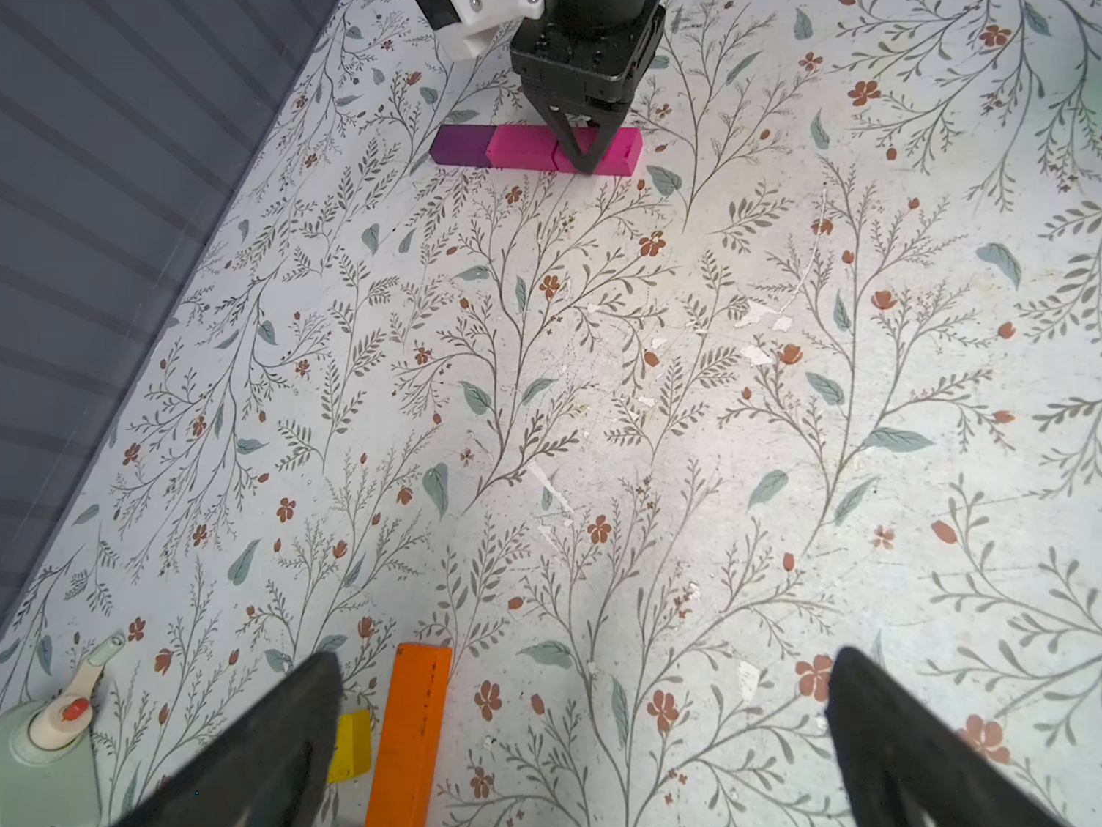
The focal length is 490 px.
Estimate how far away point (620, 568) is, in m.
0.269
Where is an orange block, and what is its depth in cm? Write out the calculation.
Pixel: (414, 741)
Opposite edges: (381, 737), (438, 746)
Apparent size = √((438 − 381)² + (746 − 737)²) = 58 px
Real size ≈ 3.1 cm
Distance = focal length × real size / apparent size = 490 × 3.1 / 58 = 26.2 cm
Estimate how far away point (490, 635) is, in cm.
27.9
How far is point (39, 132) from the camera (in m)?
0.397
